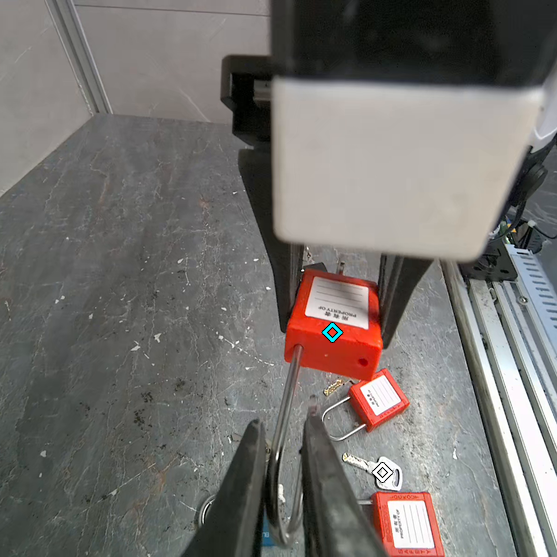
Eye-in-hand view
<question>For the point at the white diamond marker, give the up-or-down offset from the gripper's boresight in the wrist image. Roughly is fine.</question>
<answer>0.19 metres down.</answer>
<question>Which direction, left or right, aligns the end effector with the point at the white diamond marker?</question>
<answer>Right.</answer>
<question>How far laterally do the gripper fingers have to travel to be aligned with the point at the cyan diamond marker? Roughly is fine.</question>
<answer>0.02 metres right.</answer>
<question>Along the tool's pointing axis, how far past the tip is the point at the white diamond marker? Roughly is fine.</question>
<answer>0.11 metres.</answer>
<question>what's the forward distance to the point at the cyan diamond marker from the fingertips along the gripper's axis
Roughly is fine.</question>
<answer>0.04 metres.</answer>
